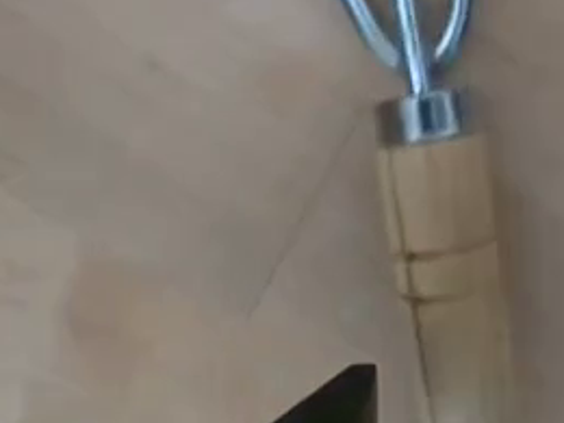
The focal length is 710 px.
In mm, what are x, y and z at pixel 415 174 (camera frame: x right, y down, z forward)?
(21, -6, 111)

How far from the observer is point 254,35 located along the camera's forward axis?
0.125 m

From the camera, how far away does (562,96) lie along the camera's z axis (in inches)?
4.45

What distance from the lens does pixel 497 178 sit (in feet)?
0.390

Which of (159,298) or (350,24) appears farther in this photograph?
(159,298)

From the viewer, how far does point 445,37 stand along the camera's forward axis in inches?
4.49

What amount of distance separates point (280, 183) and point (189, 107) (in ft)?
0.068

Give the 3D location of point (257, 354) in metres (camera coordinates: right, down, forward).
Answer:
(-0.005, 0.028, 0.140)

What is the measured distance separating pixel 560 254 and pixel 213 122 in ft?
0.217

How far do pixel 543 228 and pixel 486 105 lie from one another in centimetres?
2.4

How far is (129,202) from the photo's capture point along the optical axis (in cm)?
13.9

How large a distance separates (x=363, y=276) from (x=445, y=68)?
4.0cm

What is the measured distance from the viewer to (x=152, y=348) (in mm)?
145

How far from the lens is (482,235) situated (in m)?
0.113

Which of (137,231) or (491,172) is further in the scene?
(137,231)

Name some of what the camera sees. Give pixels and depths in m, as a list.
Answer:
- wooden-handled rake (443, 354): 0.116 m

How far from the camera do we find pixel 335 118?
0.124 m
